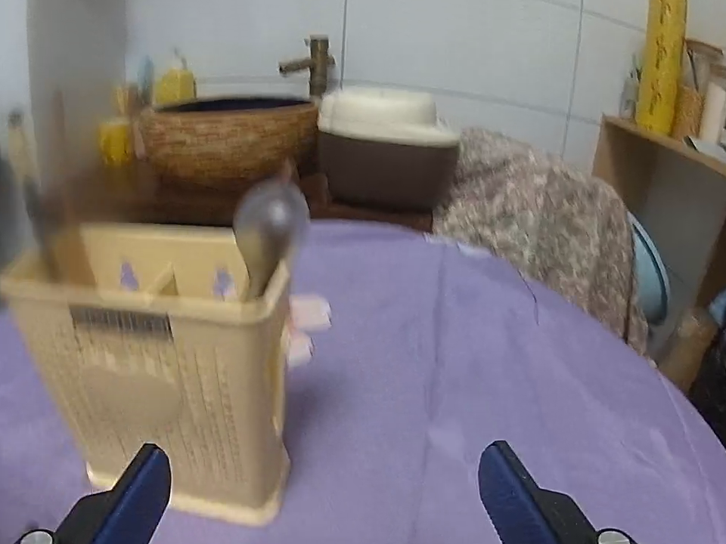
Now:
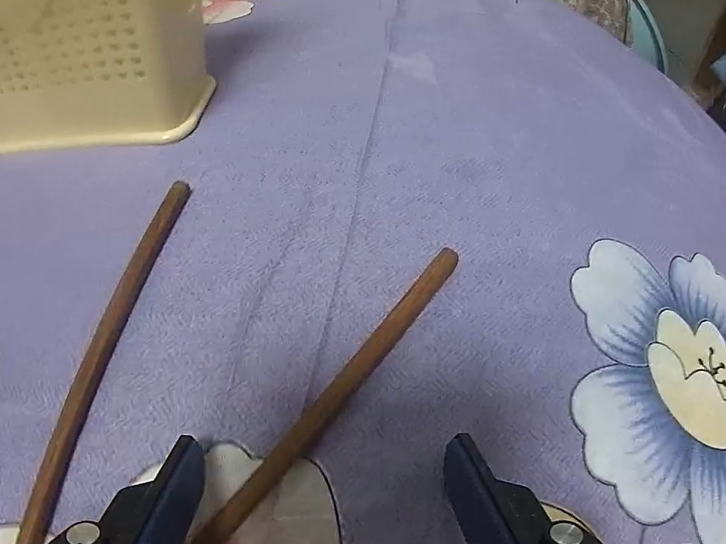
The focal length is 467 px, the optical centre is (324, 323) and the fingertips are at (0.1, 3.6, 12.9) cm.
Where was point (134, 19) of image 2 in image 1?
[241, 446]
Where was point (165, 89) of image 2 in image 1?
[258, 482]
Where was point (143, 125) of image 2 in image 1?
[238, 506]
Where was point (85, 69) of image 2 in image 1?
[194, 465]
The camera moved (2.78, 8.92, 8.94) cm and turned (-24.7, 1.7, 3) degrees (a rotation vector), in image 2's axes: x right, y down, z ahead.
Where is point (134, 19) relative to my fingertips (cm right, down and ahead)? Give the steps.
In image 1: (241, 446)
Lens distortion: too large to triangulate
Depth by eye: about 14.4 cm
Right of the camera: about -7.5 cm
Down from the camera: about -12.1 cm
From the fingertips = (right, down, depth) - fingertips = (-7.5, -12.1, 14.4) - (0.1, 3.6, 12.9) = (-7.6, -15.7, 1.5) cm
Would the fingertips close on that exact spot? no
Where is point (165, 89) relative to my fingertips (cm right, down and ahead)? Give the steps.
In image 1: (258, 482)
Lens distortion: too large to triangulate
Depth by eye: about 17.9 cm
Right of the camera: about -7.0 cm
Down from the camera: about -10.4 cm
From the fingertips = (right, down, depth) - fingertips = (-7.0, -10.4, 17.9) - (0.1, 3.6, 12.9) = (-7.1, -14.0, 5.0) cm
Would the fingertips close on that exact spot? no
